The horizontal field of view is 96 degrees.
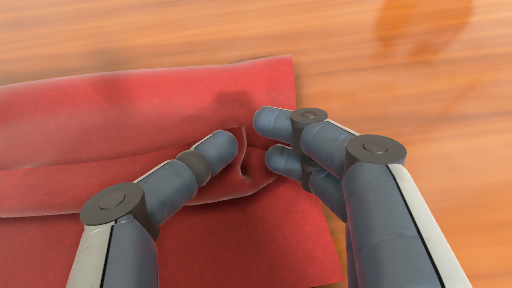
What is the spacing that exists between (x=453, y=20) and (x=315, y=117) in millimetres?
209

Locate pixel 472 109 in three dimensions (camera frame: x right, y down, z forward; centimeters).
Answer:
(14.9, -2.4, 16.1)

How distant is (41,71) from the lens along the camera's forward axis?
0.703 ft

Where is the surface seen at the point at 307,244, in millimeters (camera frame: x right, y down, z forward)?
(27, 53, 122)

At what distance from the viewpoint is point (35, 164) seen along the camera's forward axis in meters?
0.153

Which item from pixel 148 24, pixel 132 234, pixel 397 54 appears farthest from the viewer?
pixel 148 24

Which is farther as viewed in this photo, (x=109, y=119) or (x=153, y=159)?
(x=109, y=119)

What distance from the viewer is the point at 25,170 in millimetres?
134

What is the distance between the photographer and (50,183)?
13.0 centimetres

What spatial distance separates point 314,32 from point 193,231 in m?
0.193

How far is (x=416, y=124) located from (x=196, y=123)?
5.90 inches

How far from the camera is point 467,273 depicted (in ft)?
0.377

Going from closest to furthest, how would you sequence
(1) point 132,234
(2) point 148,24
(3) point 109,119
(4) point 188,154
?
(1) point 132,234
(4) point 188,154
(3) point 109,119
(2) point 148,24

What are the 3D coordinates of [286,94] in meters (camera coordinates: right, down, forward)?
(0.022, -0.035, 0.165)

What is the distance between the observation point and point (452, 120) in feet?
0.517

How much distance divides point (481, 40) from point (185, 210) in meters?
0.265

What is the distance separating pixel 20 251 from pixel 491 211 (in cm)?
26.4

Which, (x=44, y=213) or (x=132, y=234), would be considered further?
(x=44, y=213)

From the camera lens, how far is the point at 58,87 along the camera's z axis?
175 mm

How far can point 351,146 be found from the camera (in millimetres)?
76

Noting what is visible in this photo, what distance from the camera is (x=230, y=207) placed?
5.36 inches

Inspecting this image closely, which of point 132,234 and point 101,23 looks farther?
point 101,23

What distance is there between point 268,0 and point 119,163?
8.46 inches
